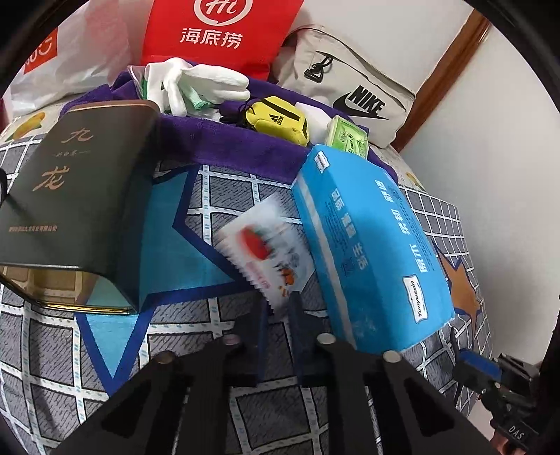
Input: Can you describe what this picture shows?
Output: A gripper reaches toward a small white and red packet lying between a dark box and a blue pack on a patterned cloth, with bags and a purple container of items behind.
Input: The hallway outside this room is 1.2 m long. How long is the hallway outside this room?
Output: The hallway is 1.2 m long.
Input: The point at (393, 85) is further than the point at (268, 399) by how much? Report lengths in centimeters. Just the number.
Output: 22.9
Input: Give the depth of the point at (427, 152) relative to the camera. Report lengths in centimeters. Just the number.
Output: 51.7
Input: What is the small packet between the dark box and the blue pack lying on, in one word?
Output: Cloth
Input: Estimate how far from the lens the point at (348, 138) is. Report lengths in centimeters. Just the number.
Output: 22.4
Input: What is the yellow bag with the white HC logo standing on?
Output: That bag is red, not yellow.
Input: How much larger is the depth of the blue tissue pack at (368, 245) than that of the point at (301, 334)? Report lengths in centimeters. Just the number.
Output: 2.7
